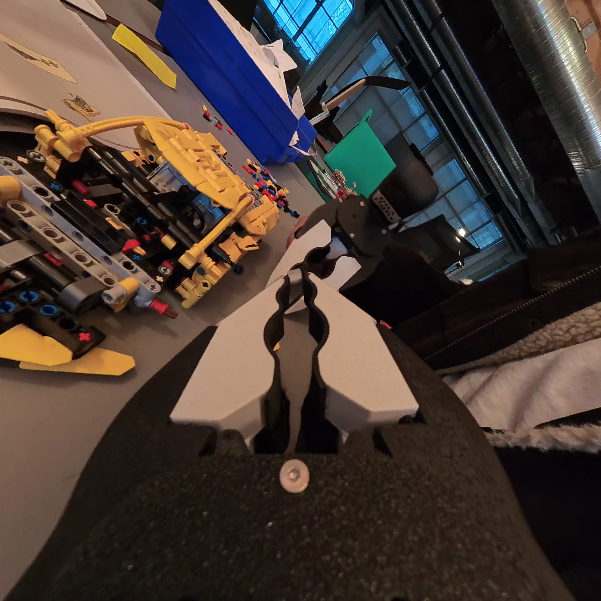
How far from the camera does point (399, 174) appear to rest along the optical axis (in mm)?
217

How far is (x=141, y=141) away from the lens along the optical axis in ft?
0.657

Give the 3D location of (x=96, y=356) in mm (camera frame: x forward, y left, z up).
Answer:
(118, 95, -26)

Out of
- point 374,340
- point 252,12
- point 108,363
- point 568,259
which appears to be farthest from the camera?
point 252,12

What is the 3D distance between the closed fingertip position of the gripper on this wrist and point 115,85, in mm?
303

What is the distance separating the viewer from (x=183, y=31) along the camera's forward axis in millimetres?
415

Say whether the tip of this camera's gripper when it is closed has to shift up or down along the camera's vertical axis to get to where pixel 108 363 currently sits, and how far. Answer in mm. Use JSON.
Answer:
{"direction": "down", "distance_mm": 45}

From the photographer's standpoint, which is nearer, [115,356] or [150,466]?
[150,466]

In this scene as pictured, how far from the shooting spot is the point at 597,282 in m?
0.212

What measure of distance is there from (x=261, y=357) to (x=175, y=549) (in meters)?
0.046

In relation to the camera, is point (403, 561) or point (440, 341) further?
point (440, 341)

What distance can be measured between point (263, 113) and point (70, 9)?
25.0 cm

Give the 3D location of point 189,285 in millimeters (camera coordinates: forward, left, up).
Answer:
(170, 75, 10)

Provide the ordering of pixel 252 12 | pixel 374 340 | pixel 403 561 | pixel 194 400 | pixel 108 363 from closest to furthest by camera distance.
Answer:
1. pixel 403 561
2. pixel 194 400
3. pixel 374 340
4. pixel 108 363
5. pixel 252 12

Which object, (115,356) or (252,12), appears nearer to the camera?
(115,356)

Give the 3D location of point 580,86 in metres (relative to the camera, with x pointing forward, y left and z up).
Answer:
(2.406, -2.672, 2.042)

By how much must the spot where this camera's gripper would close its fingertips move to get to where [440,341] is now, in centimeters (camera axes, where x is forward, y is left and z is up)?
(14.7, -16.6, -6.3)

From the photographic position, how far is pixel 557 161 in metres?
3.956

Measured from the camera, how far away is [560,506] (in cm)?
14.4

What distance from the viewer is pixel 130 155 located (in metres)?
0.201

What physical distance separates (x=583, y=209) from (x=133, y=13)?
19.656 ft

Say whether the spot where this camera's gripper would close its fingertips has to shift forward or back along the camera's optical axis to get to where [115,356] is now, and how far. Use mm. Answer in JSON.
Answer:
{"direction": "back", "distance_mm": 29}

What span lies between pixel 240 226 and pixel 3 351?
0.175 m

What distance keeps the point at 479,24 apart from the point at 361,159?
460.5 centimetres

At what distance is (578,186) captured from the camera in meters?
3.845

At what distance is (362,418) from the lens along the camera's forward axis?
0.065 m

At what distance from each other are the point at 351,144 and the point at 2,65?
136.8cm
